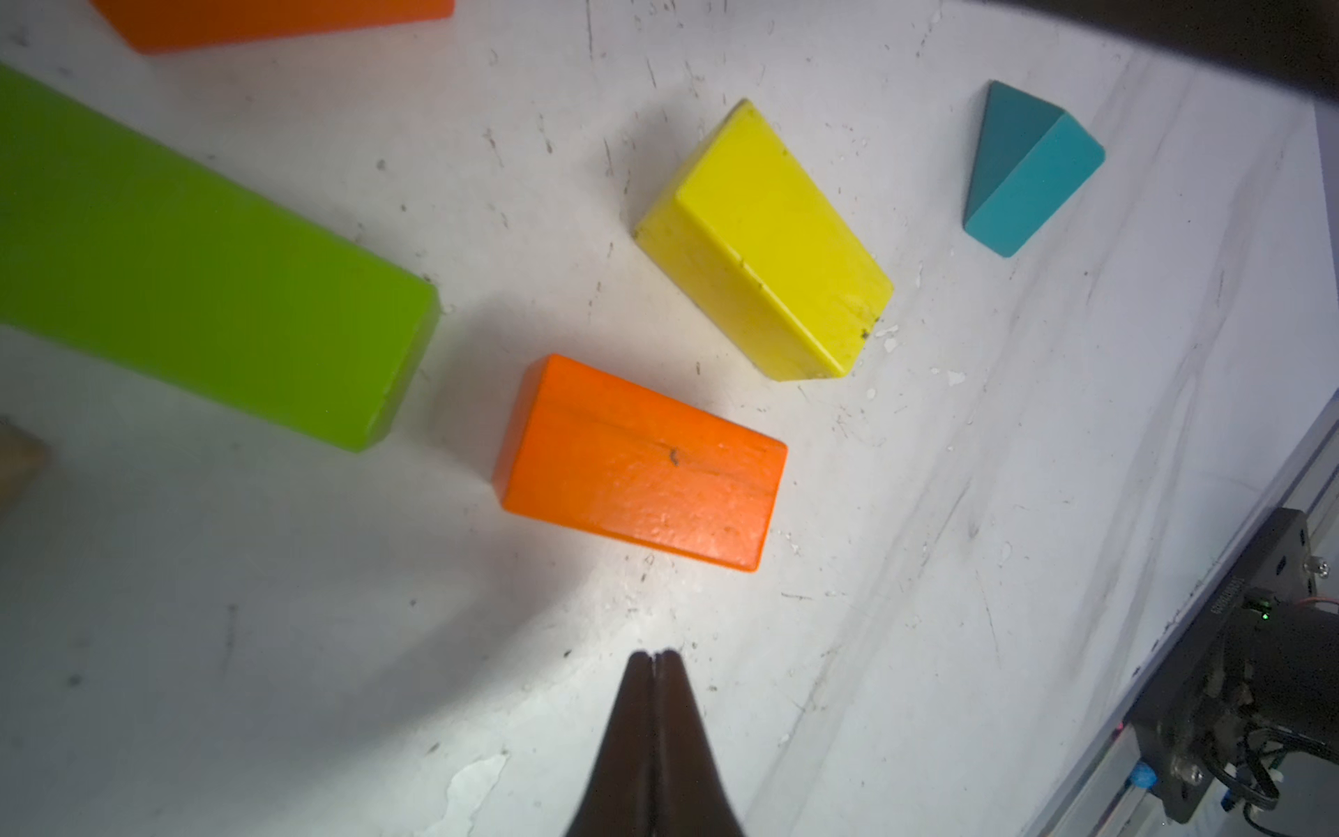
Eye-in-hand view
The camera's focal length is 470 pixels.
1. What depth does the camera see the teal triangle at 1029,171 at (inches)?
6.5
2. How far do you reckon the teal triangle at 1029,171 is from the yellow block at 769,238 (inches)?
5.0
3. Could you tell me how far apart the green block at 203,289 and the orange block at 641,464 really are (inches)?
2.9
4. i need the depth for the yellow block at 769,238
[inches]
4.3
